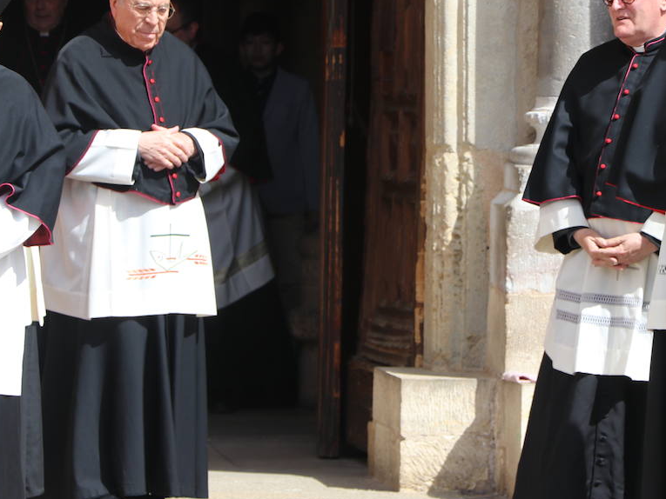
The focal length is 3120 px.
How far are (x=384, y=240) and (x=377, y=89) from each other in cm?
62

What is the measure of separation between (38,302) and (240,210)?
17.8ft

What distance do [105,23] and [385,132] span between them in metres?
2.02

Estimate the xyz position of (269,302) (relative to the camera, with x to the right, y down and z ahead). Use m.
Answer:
(-0.31, 0.26, 15.23)

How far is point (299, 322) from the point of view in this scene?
50.6 ft

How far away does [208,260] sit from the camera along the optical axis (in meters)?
10.8

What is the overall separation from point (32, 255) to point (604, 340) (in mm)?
1709

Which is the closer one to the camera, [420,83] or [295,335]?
[420,83]

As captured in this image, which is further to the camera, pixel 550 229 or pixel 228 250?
pixel 228 250

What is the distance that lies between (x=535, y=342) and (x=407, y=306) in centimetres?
116

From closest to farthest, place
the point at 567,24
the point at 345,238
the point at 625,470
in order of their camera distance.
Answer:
the point at 625,470 < the point at 567,24 < the point at 345,238

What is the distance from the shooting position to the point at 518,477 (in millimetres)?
9544

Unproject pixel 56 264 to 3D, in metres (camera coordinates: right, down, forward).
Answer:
(-0.95, 0.05, 10.70)

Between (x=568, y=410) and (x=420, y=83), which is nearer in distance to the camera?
(x=568, y=410)

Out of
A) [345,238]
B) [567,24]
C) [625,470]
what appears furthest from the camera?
[345,238]

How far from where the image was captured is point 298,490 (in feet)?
38.2

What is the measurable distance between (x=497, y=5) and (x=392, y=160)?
119 cm

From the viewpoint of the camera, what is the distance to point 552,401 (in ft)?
31.0

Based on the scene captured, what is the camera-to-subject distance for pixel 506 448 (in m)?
11.3

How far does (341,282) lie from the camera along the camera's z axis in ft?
41.1

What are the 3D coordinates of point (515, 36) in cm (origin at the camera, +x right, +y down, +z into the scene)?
(68, -80, 1168)

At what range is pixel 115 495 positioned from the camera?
34.9ft

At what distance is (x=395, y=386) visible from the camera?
38.1ft
